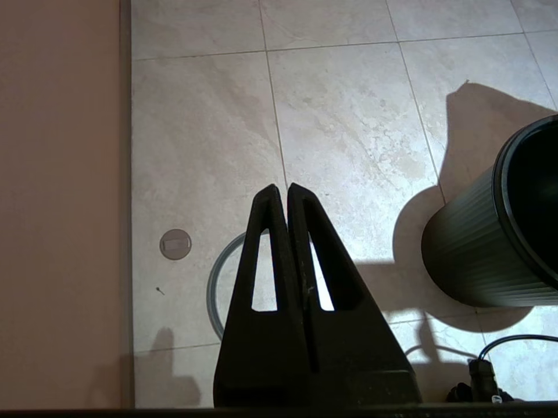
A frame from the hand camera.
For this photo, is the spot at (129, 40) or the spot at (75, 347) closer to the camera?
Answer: Going with the spot at (75, 347).
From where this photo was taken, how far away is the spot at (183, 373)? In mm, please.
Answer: That's 629 mm.
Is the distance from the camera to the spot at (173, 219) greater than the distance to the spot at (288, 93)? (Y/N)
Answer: N.
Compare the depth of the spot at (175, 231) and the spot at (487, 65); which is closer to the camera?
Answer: It looks like the spot at (175, 231) is nearer.
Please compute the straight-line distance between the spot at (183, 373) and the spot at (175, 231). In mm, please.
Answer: Close to 252 mm.
